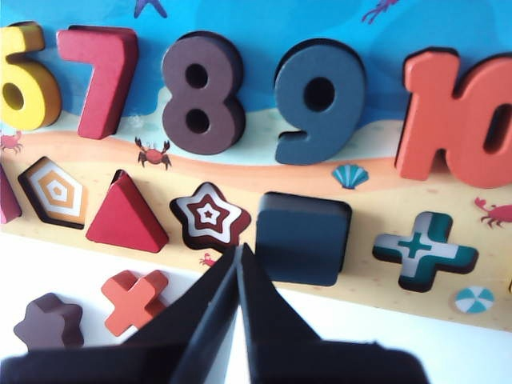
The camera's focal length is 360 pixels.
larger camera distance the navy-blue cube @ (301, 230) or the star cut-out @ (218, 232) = the star cut-out
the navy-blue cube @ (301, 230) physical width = 4 centimeters
